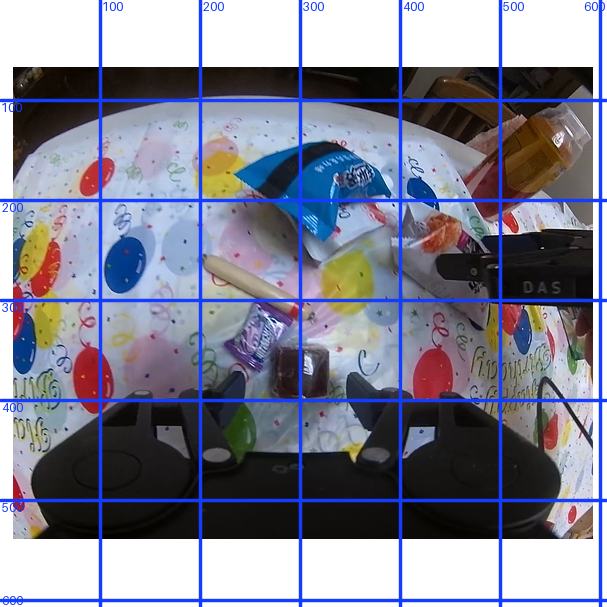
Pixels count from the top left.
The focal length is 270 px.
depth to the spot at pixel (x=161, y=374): 6.4 in
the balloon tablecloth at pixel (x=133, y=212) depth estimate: 7.1 in
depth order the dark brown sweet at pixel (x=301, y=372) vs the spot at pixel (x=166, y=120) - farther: the spot at pixel (x=166, y=120)
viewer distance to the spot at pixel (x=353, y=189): 5.9 in
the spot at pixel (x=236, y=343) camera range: 6.7 in
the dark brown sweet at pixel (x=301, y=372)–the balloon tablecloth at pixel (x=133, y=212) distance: 7.1 in
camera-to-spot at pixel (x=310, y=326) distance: 7.4 in
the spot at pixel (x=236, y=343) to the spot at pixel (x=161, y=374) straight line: 2.2 in
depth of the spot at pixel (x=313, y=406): 6.9 in
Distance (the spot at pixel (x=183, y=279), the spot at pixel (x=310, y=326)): 3.8 in
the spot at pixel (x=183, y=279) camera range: 7.0 in
